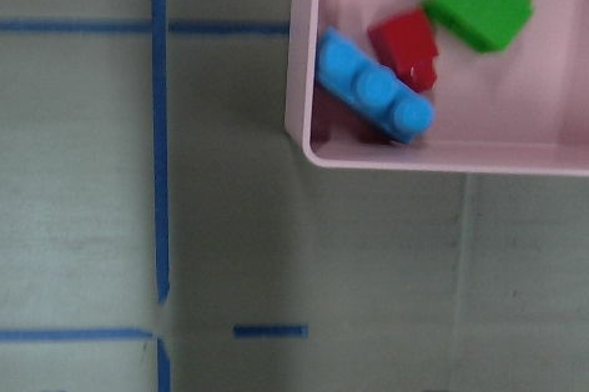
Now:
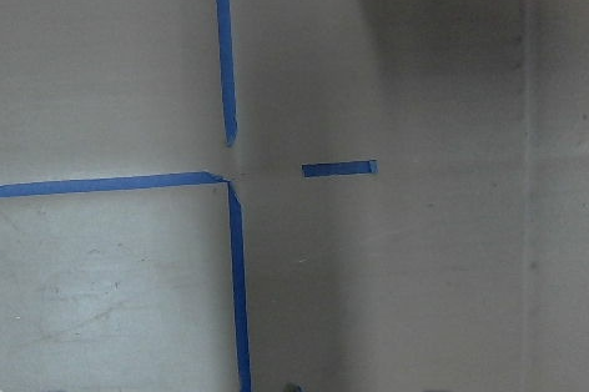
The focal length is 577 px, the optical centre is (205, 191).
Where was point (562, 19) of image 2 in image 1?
[502, 200]
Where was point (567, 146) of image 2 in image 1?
[495, 320]
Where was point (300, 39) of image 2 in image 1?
[239, 204]
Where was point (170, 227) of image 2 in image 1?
[96, 379]
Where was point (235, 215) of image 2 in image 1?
[163, 370]
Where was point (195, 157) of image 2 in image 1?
[125, 313]
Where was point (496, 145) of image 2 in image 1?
[426, 316]
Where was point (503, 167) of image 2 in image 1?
[431, 337]
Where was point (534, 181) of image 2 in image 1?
[460, 351]
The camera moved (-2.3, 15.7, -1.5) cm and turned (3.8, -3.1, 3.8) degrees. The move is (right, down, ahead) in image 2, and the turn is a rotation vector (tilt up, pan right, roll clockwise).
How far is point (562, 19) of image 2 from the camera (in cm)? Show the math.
In image 1: (502, 200)
Lens distortion: small
Corrected for the turn = (502, 200) rotated by (-3.8, 3.1, -3.8) degrees = (545, 218)
Shift in y = 218 - 19 = 199 px
Pixels from centre = 218 - 191 = 27 px
Depth = (focal length × move down - pixels from centre × move ahead) / shift = (577 × 15.7 - 27 × (-1.5)) / 199 = (9058.9 - (-40.5)) / 199 = 9099.4 / 199 = 45.7 cm
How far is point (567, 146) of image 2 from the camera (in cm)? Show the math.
In image 1: (495, 320)
Lens distortion: small
Corrected for the turn = (495, 320) rotated by (-3.8, 3.1, -3.8) degrees = (550, 344)
Shift in y = 344 - 146 = 198 px
Pixels from centre = 344 - 191 = 153 px
Depth = (focal length × move down - pixels from centre × move ahead) / shift = (577 × 15.7 - 153 × (-1.5)) / 198 = (9058.9 - (-229.5)) / 198 = 9288.4 / 198 = 46.9 cm
